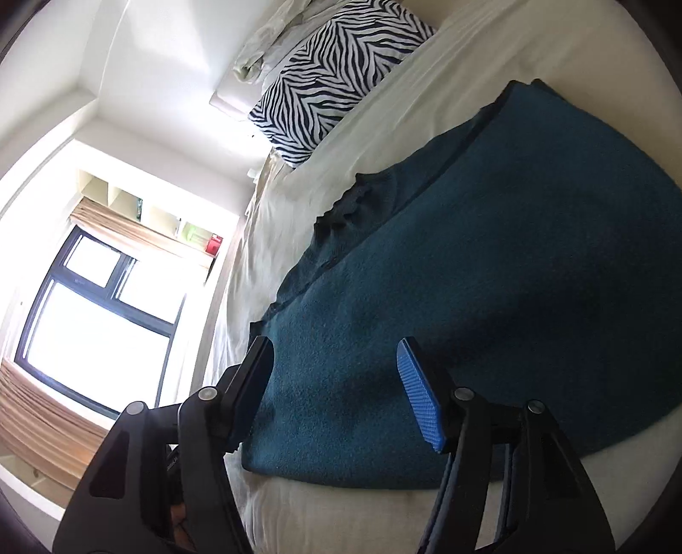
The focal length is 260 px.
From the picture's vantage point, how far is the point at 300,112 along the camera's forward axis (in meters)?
0.599

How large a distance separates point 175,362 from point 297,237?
231.2 centimetres

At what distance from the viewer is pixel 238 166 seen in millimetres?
2058

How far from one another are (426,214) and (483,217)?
0.180 feet

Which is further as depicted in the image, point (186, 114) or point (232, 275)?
point (186, 114)

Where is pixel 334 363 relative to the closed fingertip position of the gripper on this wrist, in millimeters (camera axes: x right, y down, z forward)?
(0, 39, 88)

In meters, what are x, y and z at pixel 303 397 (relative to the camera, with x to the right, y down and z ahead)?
(-0.029, 0.118, 0.235)

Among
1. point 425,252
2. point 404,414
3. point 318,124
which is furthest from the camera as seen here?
point 318,124

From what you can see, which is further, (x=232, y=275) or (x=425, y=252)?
(x=232, y=275)

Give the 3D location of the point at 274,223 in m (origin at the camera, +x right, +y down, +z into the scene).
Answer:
(-0.150, -0.135, 0.643)

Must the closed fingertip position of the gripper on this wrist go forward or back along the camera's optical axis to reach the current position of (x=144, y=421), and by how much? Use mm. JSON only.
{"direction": "back", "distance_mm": 74}

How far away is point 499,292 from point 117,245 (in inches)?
118.76

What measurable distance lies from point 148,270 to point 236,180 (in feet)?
4.438

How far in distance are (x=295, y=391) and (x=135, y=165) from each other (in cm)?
233.8

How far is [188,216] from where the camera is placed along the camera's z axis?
2.038 m

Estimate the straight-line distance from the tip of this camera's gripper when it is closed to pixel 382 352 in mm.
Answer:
64

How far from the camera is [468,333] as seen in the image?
0.131 m

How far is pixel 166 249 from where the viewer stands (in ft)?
7.438

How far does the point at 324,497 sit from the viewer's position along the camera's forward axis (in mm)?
159

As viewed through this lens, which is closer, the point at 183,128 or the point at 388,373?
the point at 388,373

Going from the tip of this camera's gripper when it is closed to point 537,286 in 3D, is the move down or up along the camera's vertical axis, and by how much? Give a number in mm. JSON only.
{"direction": "up", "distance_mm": 32}

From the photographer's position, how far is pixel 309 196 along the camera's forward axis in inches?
19.12

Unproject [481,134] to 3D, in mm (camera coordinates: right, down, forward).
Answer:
(127, -122, 173)

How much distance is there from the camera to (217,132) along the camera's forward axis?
177.1 centimetres

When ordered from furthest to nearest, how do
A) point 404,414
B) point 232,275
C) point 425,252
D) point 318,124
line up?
point 232,275 > point 318,124 > point 425,252 > point 404,414

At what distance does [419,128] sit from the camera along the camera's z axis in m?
0.267

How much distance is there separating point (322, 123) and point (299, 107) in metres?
0.083
